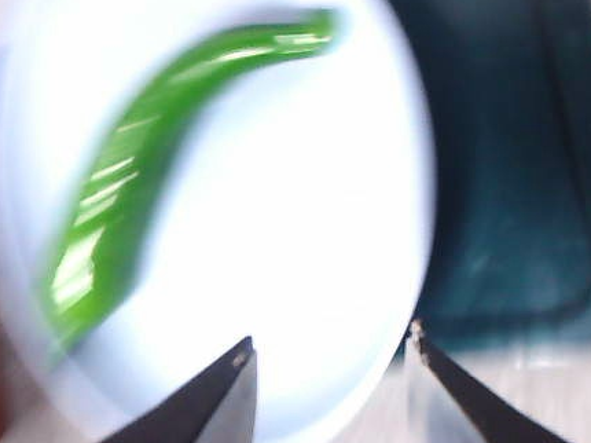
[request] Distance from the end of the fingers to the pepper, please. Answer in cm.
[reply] The fingertips are 14.6 centimetres from the pepper.
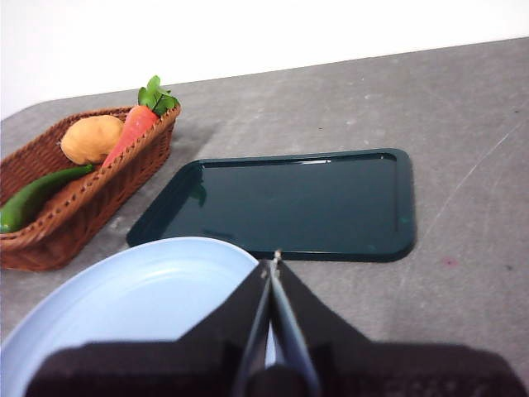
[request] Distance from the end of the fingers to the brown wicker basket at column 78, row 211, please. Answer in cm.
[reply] The fingertips are 27.9 centimetres from the brown wicker basket.
